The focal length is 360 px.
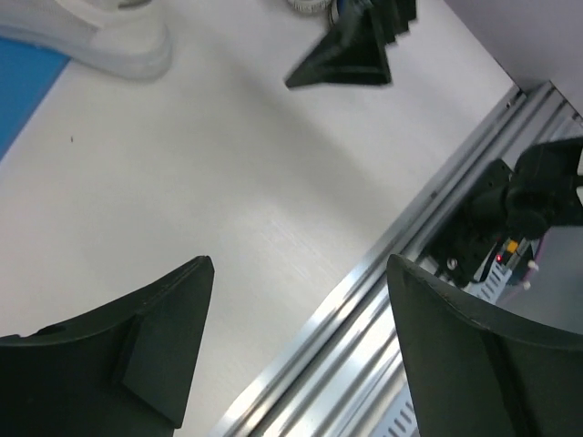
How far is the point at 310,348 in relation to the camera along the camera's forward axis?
37.2 centimetres

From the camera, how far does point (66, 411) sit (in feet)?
0.202

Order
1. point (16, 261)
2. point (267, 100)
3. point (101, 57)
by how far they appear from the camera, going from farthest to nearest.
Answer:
point (267, 100) → point (101, 57) → point (16, 261)

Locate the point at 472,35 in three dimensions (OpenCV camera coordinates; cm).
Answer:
(27.9, -29.2, 55.7)

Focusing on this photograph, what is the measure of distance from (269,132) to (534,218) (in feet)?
0.964

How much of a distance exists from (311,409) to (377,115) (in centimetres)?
35.7

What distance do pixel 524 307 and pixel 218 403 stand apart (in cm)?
40.7

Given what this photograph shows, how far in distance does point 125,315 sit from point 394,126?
44.6 centimetres

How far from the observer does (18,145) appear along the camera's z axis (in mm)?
325

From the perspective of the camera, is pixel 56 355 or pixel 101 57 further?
pixel 101 57

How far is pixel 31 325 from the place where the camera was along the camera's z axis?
0.299 meters

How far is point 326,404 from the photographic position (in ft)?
1.189

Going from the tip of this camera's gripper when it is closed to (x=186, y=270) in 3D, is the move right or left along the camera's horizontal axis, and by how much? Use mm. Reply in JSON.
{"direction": "left", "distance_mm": 39}

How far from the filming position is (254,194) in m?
0.388

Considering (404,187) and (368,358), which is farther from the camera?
(404,187)

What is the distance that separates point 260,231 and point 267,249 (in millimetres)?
21

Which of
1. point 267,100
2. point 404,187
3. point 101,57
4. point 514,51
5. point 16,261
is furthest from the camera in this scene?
point 514,51

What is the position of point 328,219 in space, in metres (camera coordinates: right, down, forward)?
(0.037, 0.001, 0.409)

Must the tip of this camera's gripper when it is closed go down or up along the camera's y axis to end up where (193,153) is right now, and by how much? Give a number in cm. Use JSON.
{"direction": "up", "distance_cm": 8.9}

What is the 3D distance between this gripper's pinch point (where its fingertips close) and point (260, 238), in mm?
233

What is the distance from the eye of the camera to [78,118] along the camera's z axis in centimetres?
34.7

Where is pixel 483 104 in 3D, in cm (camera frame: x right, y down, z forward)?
(28.3, -17.4, 53.3)

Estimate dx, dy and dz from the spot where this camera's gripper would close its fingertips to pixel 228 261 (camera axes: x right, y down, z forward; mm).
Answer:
(-70, 24, 214)

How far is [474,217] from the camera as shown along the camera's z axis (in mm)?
443

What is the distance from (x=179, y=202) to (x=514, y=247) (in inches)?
17.38

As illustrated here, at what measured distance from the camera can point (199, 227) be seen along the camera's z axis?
0.361m

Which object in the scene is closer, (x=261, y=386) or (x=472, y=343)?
(x=472, y=343)
